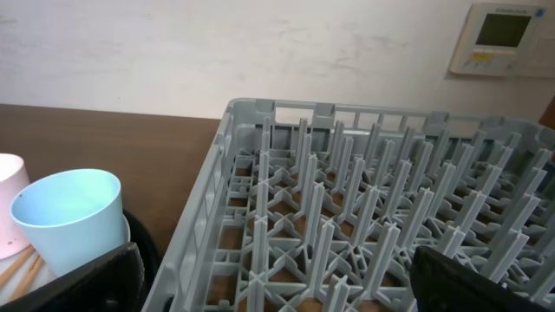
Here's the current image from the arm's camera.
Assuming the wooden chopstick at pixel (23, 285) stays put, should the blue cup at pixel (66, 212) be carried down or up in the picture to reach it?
Down.
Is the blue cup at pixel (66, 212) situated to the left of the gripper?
Yes.
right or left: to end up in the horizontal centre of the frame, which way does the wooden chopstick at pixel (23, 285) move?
Right.
